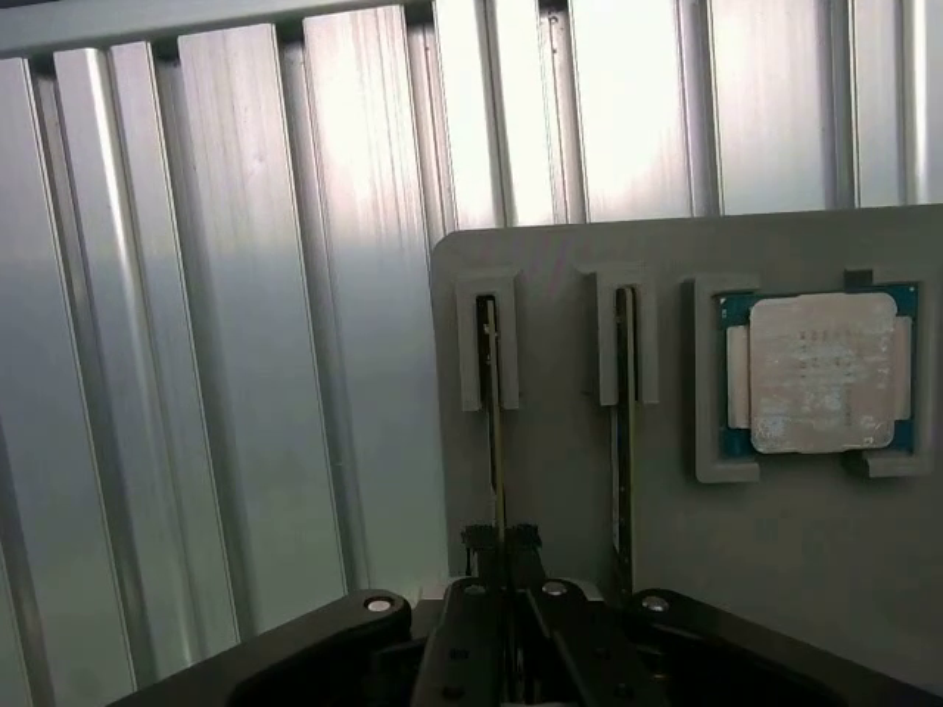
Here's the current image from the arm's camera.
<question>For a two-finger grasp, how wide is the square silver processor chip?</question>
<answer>0.038 metres</answer>
